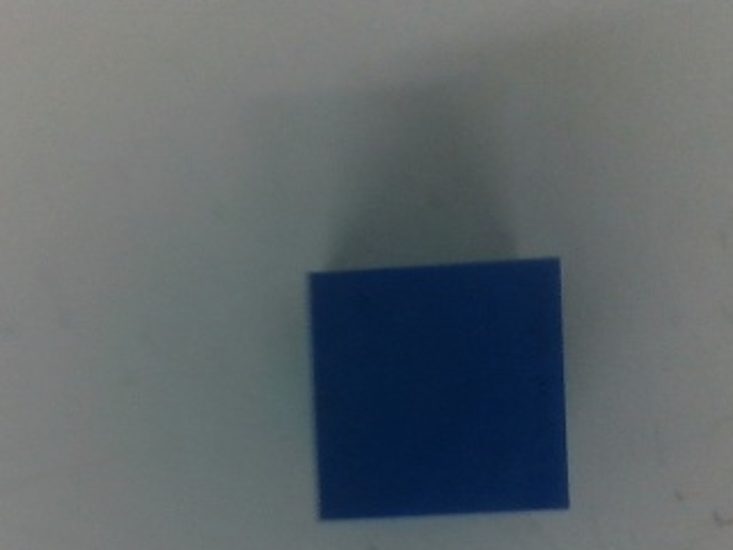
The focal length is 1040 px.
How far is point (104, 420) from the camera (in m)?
0.26
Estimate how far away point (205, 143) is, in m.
0.25
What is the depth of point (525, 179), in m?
0.25
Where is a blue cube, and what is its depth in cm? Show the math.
Pixel: (436, 335)
Edge pixels: (314, 395), (561, 383)
Apparent size = sqrt((561 - 314)^2 + (395 - 383)^2) = 247 px
Actual size: about 4.9 cm
Distance = focal length * actual size / apparent size = 1040 * 4.9 / 247 = 20.6 cm
